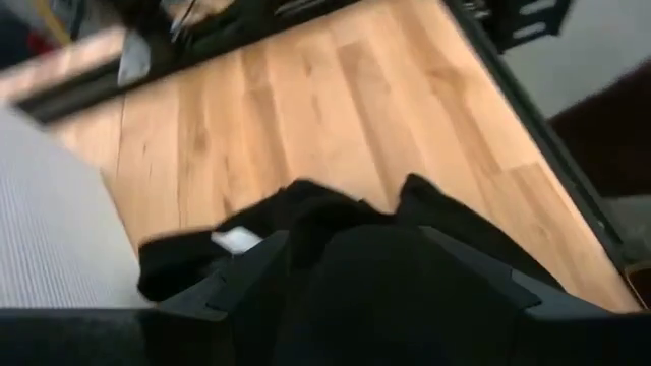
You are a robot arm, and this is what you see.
lens-to-point at (x=594, y=300) distance: 9 inches.
spatial distance the point at (x=318, y=200) to the point at (x=85, y=161): 13 inches.
Distance (the point at (x=191, y=171), the point at (x=599, y=247)): 16 inches.
camera depth of the point at (x=599, y=247): 10 inches.
